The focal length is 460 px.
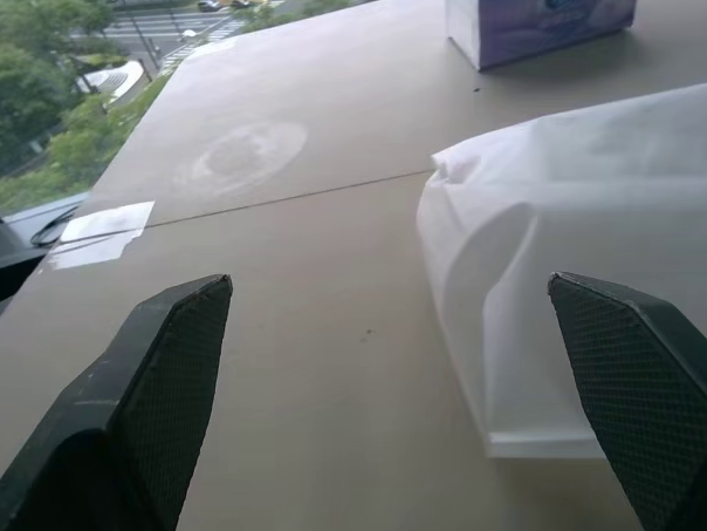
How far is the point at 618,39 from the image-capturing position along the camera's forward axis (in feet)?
1.216

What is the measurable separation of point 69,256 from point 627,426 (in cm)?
37.0

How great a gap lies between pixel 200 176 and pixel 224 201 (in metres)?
0.054

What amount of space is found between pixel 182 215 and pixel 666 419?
33.1 centimetres

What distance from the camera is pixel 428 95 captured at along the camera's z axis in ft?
1.259

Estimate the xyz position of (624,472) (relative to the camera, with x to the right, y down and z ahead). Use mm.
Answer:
(45, 34, 75)

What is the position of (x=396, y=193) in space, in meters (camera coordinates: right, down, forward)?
(0.027, -0.046, 0.295)

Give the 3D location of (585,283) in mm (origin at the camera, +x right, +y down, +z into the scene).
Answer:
(46, 3, 91)

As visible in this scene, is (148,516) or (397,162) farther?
(397,162)

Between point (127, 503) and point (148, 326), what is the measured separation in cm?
2.5

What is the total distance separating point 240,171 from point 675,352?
0.343m

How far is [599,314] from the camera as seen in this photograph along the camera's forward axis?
8.3cm

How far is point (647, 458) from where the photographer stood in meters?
0.068

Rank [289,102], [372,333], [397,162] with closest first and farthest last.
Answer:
[372,333], [397,162], [289,102]

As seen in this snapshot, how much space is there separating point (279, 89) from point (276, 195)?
197 millimetres

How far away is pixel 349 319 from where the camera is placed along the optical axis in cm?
21.7

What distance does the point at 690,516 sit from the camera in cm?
6.1

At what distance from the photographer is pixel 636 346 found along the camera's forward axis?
0.238 feet

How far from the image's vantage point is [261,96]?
472 mm

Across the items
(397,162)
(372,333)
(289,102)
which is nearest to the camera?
(372,333)

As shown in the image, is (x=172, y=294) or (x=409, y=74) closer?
(x=172, y=294)

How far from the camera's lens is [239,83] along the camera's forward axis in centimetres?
51.7

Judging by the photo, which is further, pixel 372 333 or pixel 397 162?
pixel 397 162
